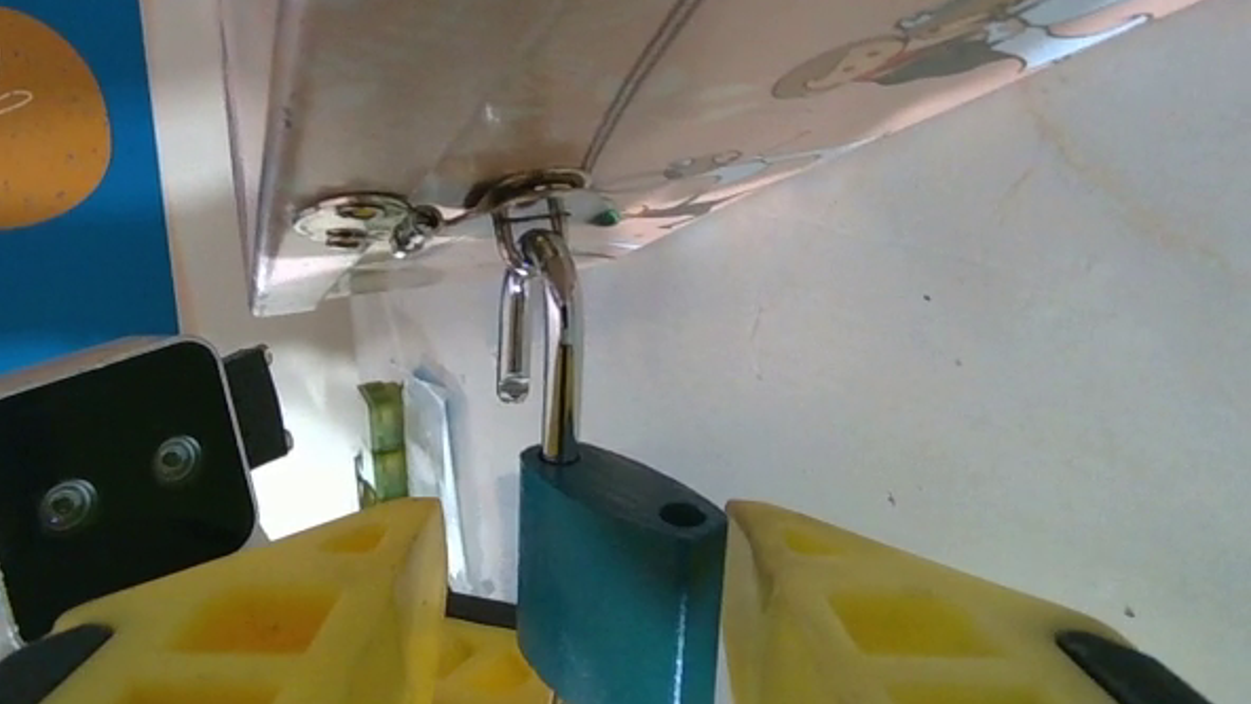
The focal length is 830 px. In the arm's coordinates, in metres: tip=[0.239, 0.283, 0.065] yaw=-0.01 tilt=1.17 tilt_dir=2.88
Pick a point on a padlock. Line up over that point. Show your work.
Padlock: pixel (618, 616)
Where the gripper would land: (582, 540)
Gap right in the image ≈ 0.009 m
Gap up in the image ≈ -0.004 m
Image right, in the arm's axes = (cos(yaw), sin(yaw)) = (cos(-0.01), sin(-0.01)) = (1.000, -0.010)
Image up, in the arm's axes = (-sin(yaw), cos(yaw)) = (0.010, 1.000)
Move = gap right * image right + gap up * image up = 0.009 * (1.000, -0.010) + (-0.004) * (0.010, 1.000) = (0.009, -0.004) m
New position = tip + move = (0.239, 0.283) + (0.009, -0.004) = (0.248, 0.279) m
Distance to move = sqrt(0.009^2 + (-0.004)^2) = 0.010 m
Already lined up (within 0.02 m)? 0.010 < 0.02, so yes
